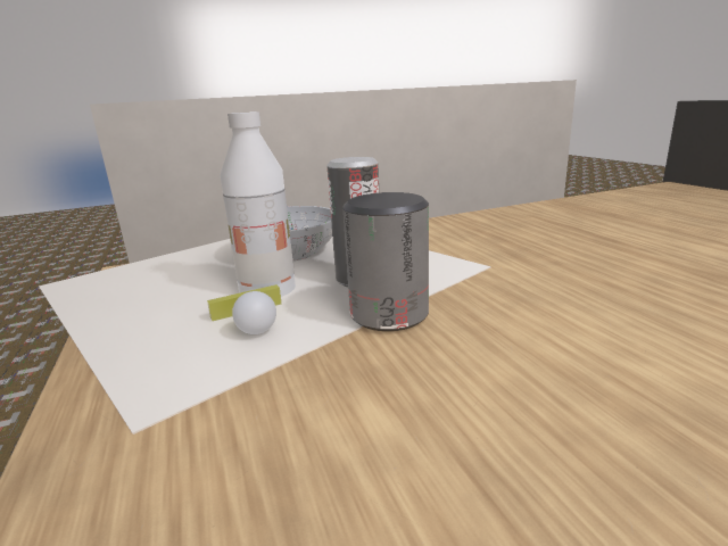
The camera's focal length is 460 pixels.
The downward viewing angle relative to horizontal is 21°.
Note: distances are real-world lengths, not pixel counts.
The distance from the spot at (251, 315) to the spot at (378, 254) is 5 inches.
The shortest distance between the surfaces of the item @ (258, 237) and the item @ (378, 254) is 3 inches.
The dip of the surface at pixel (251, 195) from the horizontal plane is 89°.
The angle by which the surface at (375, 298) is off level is 90°.
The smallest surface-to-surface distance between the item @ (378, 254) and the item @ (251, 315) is 3 inches.
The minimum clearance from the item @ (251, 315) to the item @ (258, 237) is 2 inches.
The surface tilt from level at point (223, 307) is 89°.
